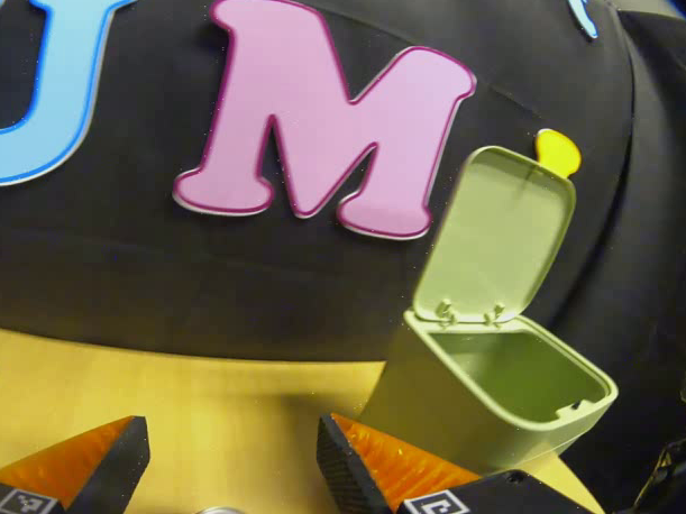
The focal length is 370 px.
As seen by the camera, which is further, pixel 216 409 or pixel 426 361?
pixel 216 409

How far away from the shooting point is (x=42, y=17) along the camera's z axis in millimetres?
206

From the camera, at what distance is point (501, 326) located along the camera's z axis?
411 millimetres

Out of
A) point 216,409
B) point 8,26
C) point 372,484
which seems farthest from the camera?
point 216,409

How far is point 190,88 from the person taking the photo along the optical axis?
1.088 ft

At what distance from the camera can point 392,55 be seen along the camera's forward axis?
0.392m

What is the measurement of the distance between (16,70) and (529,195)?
0.583 m

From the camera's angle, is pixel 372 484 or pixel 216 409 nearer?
pixel 372 484

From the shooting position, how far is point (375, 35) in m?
0.373

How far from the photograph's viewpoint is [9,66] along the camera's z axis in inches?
8.51

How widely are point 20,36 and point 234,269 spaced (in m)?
0.451

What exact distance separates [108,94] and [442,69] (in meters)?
0.425

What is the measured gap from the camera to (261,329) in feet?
1.812

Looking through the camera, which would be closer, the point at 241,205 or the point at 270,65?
the point at 270,65

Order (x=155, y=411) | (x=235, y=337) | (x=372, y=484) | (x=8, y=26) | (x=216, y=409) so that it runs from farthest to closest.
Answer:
(x=235, y=337)
(x=216, y=409)
(x=155, y=411)
(x=8, y=26)
(x=372, y=484)

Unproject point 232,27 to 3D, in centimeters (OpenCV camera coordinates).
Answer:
(-9.6, -29.1, 31.1)

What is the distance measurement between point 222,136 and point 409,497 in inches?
15.76

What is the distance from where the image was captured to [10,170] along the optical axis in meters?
0.275

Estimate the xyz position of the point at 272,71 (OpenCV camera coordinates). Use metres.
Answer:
(-0.063, -0.237, 0.351)

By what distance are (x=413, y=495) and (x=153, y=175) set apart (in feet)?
1.355

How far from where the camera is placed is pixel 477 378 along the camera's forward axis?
462 mm

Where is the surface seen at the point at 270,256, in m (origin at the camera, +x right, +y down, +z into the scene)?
(-0.097, -0.001, 0.474)

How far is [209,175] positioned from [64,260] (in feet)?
0.792
